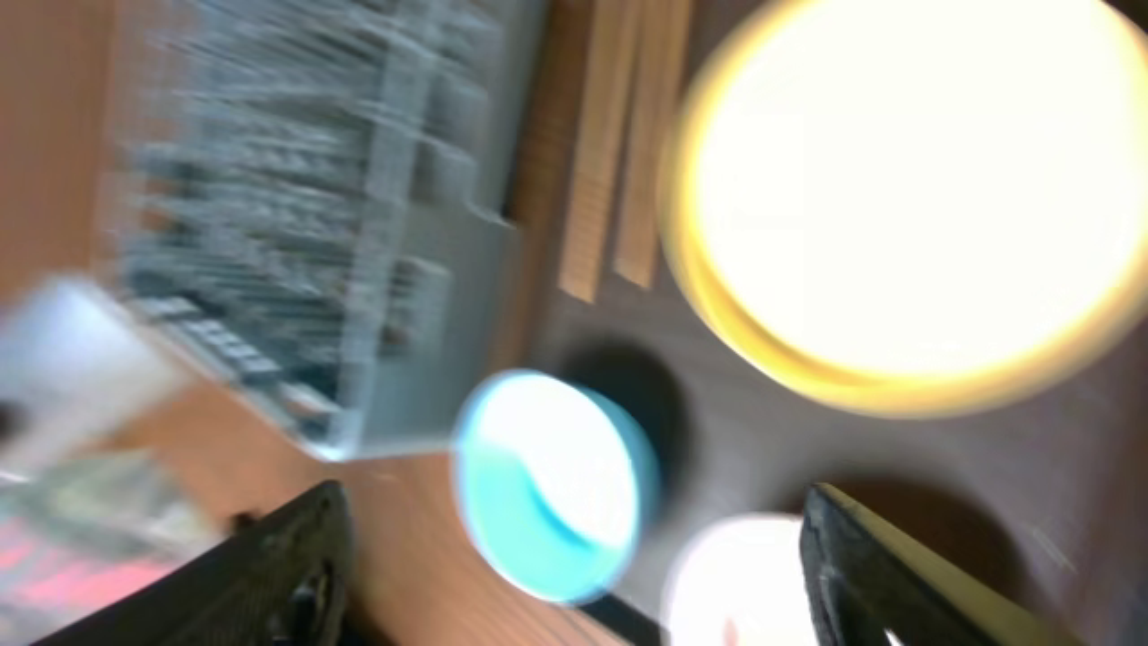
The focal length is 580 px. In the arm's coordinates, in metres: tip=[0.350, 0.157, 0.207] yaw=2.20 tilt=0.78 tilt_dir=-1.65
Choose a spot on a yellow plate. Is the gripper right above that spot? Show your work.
Yellow plate: pixel (879, 393)
Spot straight below the gripper: (853, 414)
Error right in the image: about 0.013 m
Error up in the image: about 0.010 m
Image right, in the arm's axes = (cos(yaw), sin(yaw)) = (cos(2.20), sin(2.20)) = (-0.589, 0.808)
Image up, in the arm's axes = (-sin(yaw), cos(yaw)) = (-0.808, -0.589)
Move = error right * image right + error up * image up = 0.013 * (-0.589, 0.808) + 0.010 * (-0.808, -0.589) = (-0.016, 0.005) m
Goal = tip + move = (0.350, 0.157) + (-0.016, 0.005) = (0.334, 0.162) m
Length of the move = sqrt((-0.016)^2 + 0.005^2) = 0.017 m
Lined up (within 0.02 m)? 0.017 < 0.02, so yes
